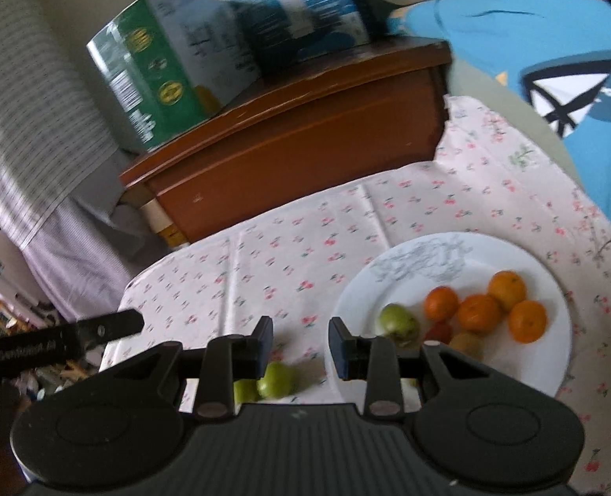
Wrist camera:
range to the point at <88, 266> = 546 millimetres
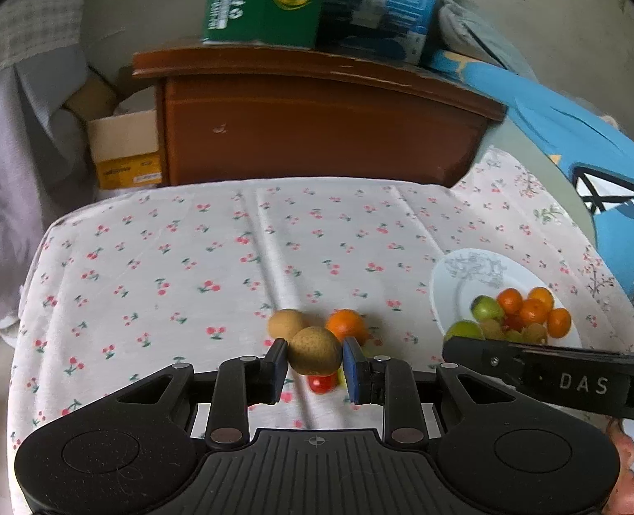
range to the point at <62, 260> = 232 millimetres
